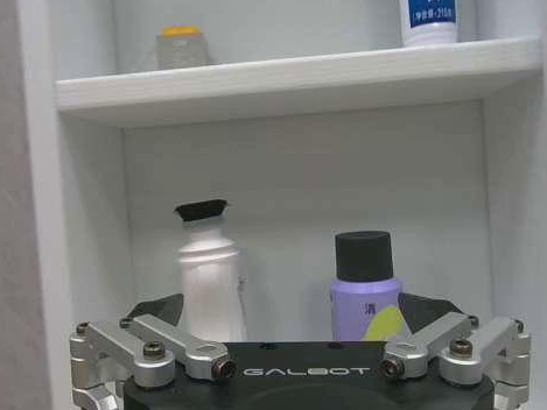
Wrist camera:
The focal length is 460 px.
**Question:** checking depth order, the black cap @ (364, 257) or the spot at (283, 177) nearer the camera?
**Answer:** The black cap @ (364, 257)

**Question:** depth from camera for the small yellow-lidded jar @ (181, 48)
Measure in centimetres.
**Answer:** ~30.6 centimetres

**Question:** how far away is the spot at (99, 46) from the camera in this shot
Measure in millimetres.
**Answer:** ~305 millimetres

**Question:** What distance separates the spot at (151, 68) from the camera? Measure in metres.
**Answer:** ~0.327 metres

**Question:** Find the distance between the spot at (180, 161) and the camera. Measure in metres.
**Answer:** ~0.344 metres

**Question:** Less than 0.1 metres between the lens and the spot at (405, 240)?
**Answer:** No

